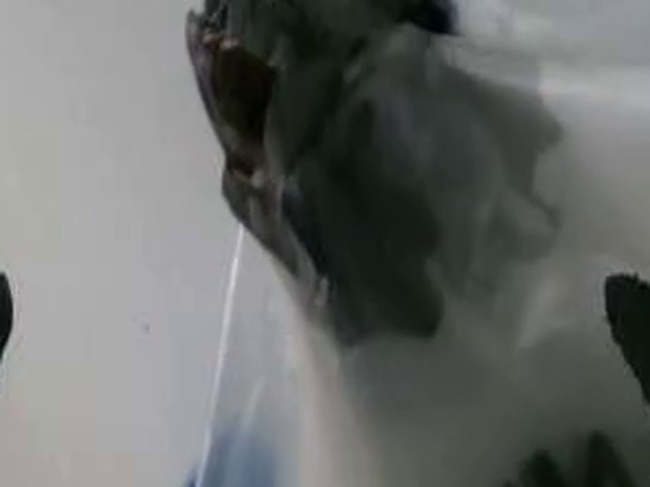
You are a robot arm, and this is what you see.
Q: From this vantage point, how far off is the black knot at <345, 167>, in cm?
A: 18.8 centimetres
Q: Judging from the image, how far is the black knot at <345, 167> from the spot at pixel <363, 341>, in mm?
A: 41 millimetres
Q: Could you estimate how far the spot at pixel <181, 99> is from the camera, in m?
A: 0.260 metres
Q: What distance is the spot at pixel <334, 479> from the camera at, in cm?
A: 23.1 centimetres
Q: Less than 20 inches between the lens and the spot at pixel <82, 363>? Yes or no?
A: yes
